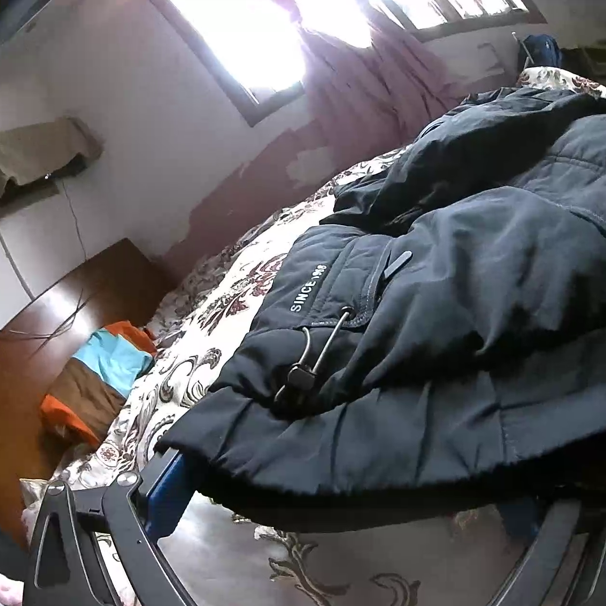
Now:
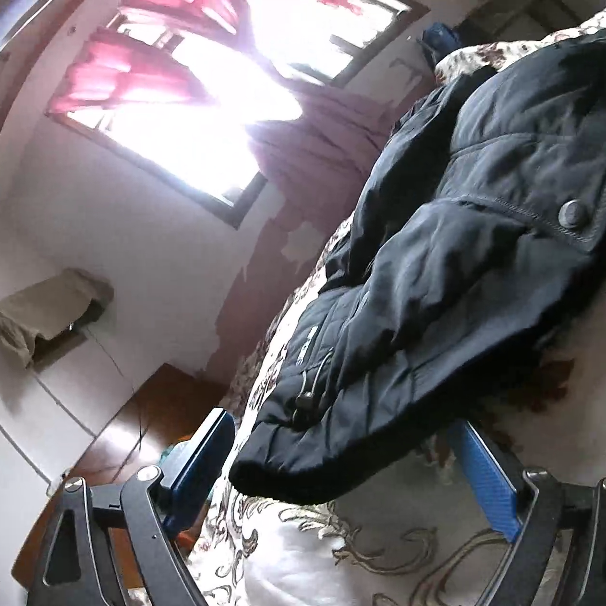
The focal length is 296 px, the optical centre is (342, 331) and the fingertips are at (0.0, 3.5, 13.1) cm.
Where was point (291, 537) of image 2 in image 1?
[218, 527]
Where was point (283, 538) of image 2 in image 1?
[208, 524]
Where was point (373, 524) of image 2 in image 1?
[335, 547]
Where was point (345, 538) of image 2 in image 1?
[289, 549]
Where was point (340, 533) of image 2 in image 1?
[284, 540]
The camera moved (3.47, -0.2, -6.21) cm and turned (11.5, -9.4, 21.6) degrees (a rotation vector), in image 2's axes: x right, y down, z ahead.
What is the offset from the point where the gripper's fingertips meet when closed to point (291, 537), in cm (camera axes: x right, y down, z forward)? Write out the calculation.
Match in image 1: (218, 527)
Lens distortion: large, but it has little effect on this depth
Corrected for the turn = (218, 527) rotated by (-11.5, 9.4, -21.6) degrees = (356, 646)
Parallax in y = 646 - 537 = 109 px
Pixels from centre = 646 - 331 = 315 px
Depth = (focal length * move down - pixels from centre * move ahead) / parallax = (296 * (-0.2) - 315 * (-6.21)) / 109 = (-59.2 - (-1956.15)) / 109 = 1896.95 / 109 = 17.4 cm
Right of the camera ≈ -3.7 cm
Down from the camera ≈ 14.9 cm
From the fingertips = (right, down, depth) - fingertips = (-3.7, 14.9, 17.4) - (0.0, 3.5, 13.1) = (-3.7, 11.4, 4.3) cm
Between the fingers? no
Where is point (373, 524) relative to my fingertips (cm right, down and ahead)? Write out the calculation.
Match in image 1: (335, 547)
Lens distortion: too large to triangulate
Estimated depth ≈ 14.4 cm
Right of the camera ≈ 1.8 cm
Down from the camera ≈ 11.1 cm
From the fingertips = (right, down, depth) - fingertips = (1.8, 11.1, 14.4) - (0.0, 3.5, 13.1) = (1.8, 7.6, 1.3) cm
Between the fingers? no
